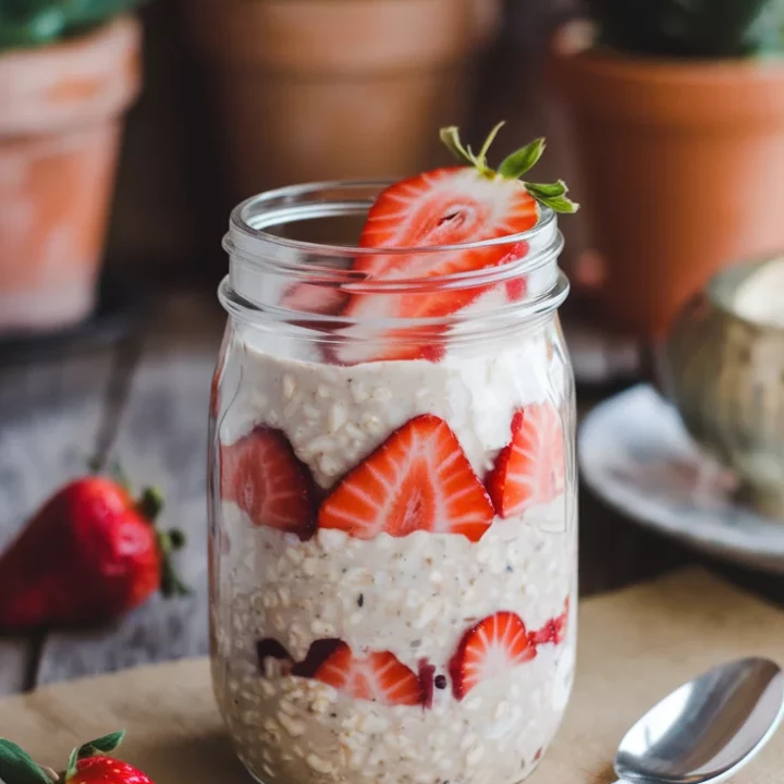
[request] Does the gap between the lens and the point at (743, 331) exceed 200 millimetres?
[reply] Yes.
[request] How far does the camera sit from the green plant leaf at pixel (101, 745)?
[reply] ~351 millimetres.
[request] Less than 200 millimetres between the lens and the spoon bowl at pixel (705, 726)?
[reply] No.
